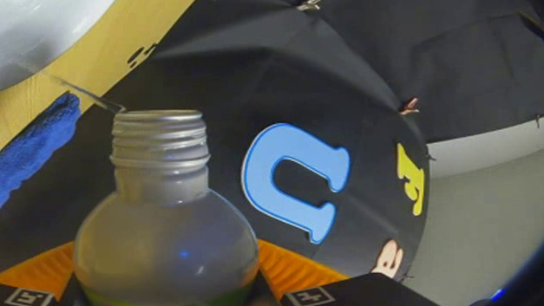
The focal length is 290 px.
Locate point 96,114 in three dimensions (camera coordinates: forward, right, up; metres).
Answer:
(0.471, -0.352, 0.088)

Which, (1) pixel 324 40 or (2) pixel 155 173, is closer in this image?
(2) pixel 155 173

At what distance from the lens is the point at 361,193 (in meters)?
0.68

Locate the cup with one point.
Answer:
(30,3)

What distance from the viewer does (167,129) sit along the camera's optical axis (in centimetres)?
7.8

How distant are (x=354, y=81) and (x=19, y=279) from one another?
68.7 cm

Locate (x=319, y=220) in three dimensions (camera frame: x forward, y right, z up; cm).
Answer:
(65.0, 12.6, -18.2)

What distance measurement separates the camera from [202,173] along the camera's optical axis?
90mm

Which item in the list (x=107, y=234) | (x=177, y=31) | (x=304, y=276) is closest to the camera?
(x=107, y=234)

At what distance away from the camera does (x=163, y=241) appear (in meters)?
0.07

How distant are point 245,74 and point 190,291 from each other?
22.53 inches

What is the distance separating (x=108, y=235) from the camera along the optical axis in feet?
0.24

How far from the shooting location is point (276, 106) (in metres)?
0.61

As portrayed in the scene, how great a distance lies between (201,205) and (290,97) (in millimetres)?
547

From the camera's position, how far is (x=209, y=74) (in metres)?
0.58

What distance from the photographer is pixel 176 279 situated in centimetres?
7.3

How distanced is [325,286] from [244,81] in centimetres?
55.7

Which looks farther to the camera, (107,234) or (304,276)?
(304,276)

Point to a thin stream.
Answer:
(68, 86)
